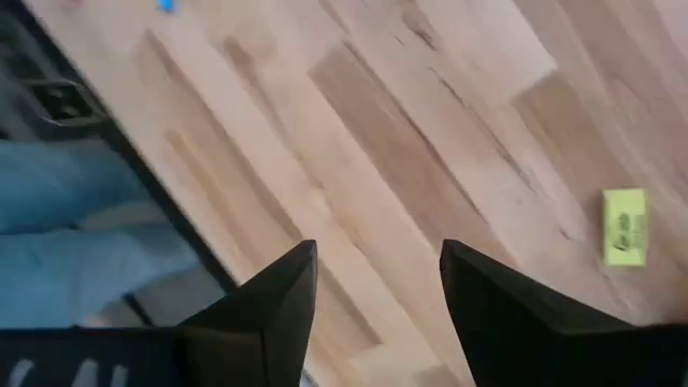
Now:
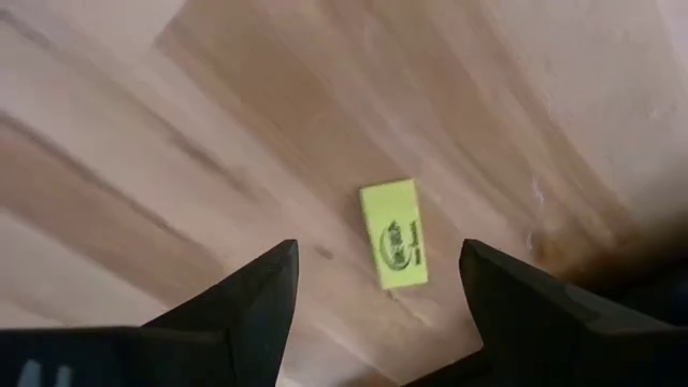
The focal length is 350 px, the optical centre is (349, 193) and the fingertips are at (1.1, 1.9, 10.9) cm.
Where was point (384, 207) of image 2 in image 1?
[618, 203]
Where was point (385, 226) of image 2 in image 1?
[616, 216]
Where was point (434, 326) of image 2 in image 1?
[636, 311]
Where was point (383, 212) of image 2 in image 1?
[617, 206]
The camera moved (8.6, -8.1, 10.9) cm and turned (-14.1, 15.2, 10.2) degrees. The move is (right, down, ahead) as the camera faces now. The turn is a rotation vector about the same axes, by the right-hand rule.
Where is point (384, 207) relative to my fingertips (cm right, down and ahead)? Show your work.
Same point in image 1: (618, 203)
Lens distortion: small
Corrected for the turn = (618, 203) rotated by (14.1, -15.2, -10.2) degrees = (490, 85)
Shift in y = 85 − 207 = -122 px
Pixels from centre = 85 − 193 = -108 px
Depth = (focal length × move down − pixels from centre × move ahead) / shift = (350 × (-8.1) − (-108) × 10.9) / (-122) = (-2835 − (-1177.2)) / (-122) = -1657.8 / (-122) = 13.6 cm
Right of the camera = (x − centre x) × depth / focal length = (384 − 349) × 13.6 / 350 = 1.4 cm
Down from the camera = (y − centre y) × depth / focal length = (207 − 193) × 13.6 / 350 = 0.5 cm
Offset = (right, down, depth) − fingertips = (1.4, 0.5, 13.6) − (1.1, 1.9, 10.9) = (0.3, -1.4, 2.7) cm
Would the fingertips close on that exact spot? no
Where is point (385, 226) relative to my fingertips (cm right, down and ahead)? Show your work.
Same point in image 1: (616, 216)
Lens distortion: small
Corrected for the turn = (616, 216) rotated by (14.1, -15.2, -10.2) degrees = (489, 97)
Shift in y = 97 − 226 = -129 px
Pixels from centre = 97 − 193 = -96 px
Depth = (focal length × move down − pixels from centre × move ahead) / shift = (350 × (-8.1) − (-96) × 10.9) / (-129) = (-2835 − (-1046.4)) / (-129) = -1788.6 / (-129) = 13.9 cm
Right of the camera = (x − centre x) × depth / focal length = (385 − 349) × 13.9 / 350 = 1.4 cm
Down from the camera = (y − centre y) × depth / focal length = (226 − 193) × 13.9 / 350 = 1.3 cm
Offset = (right, down, depth) − fingertips = (1.4, 1.3, 13.9) − (1.1, 1.9, 10.9) = (0.3, -0.6, 3.0) cm
Would the fingertips close on that exact spot? no
